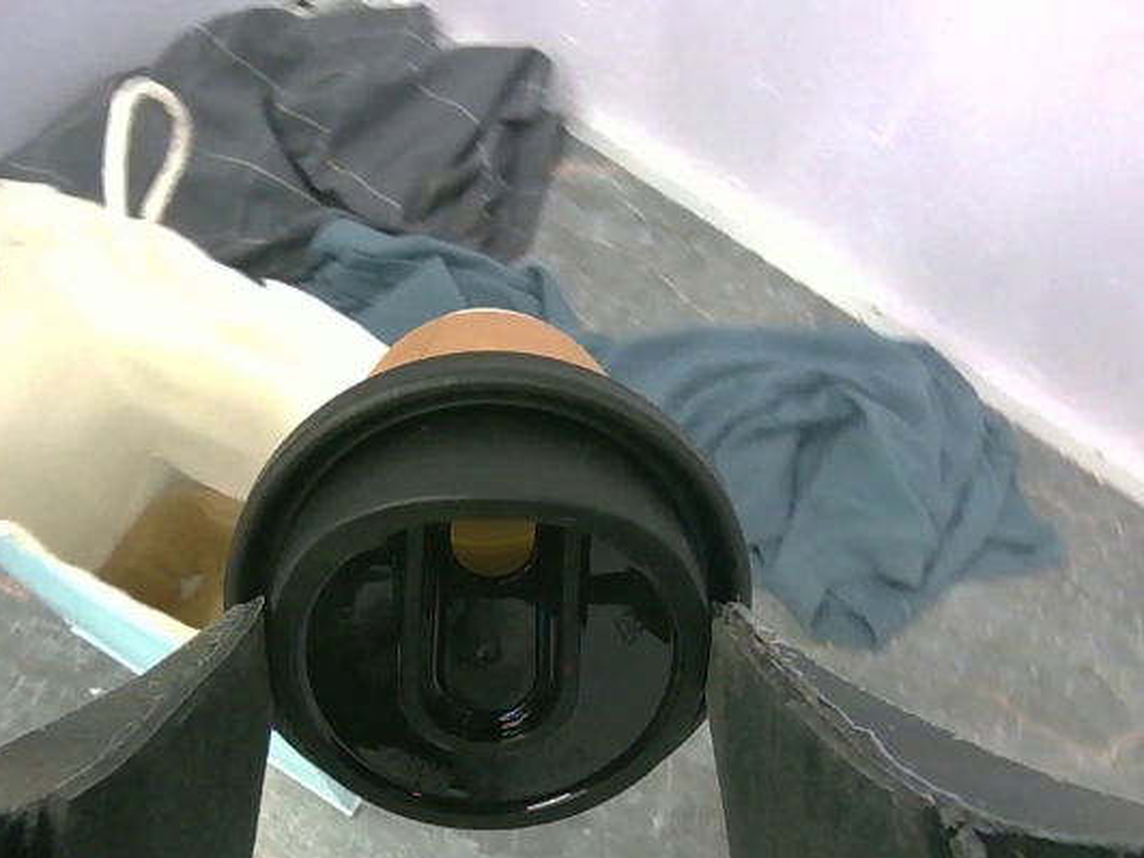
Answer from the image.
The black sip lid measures 7.9 centimeters across.
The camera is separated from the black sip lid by 14.6 centimeters.
